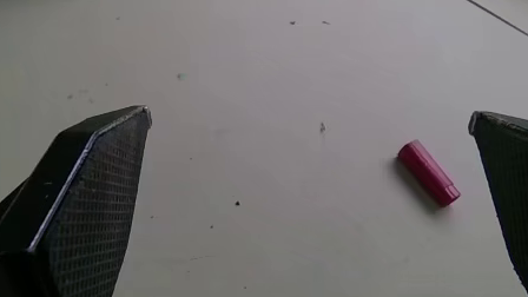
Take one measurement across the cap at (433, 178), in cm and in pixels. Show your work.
Physical size ≈ 3.3 cm
Opposite edges: (404, 145), (453, 202)
Size in the image = √((453 - 404)² + (202 - 145)²) = 75 px
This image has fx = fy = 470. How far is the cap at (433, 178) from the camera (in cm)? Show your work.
Depth = focal length × physical size / size in the image = 470 × 3.3 / 75 = 20.7 cm
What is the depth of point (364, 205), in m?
0.202
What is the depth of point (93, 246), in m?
0.072
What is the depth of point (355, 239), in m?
0.191
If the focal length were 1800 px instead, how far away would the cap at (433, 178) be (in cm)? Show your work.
Depth = focal length × physical size / size in the image = 1800 × 3.3 / 75 = 79.2 cm
